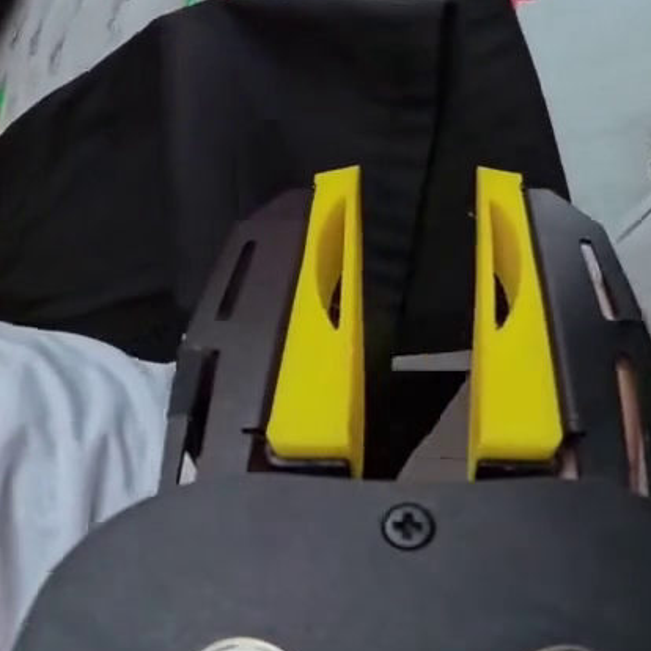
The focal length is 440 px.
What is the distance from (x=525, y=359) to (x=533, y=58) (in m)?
0.17

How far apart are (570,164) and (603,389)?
0.488 feet

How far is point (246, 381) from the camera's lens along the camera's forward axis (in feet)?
0.26

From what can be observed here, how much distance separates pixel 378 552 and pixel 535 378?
3.8cm

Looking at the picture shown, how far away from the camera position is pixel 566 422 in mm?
64

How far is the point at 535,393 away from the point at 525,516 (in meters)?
0.02

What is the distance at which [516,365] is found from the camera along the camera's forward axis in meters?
0.07

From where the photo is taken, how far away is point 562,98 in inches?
6.43

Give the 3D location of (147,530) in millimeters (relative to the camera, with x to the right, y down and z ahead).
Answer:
(-25, 29, 58)

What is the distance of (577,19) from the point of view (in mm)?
146

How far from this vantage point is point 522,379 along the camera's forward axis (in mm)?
70

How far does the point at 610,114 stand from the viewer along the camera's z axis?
0.501 feet

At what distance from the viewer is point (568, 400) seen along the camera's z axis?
6.6 cm

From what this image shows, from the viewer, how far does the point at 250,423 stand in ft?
0.24

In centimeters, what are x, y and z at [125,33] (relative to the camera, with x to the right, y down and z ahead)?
(-21.8, -27.4, 35.8)

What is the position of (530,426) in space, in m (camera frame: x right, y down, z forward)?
(0.031, 0.017, 0.066)
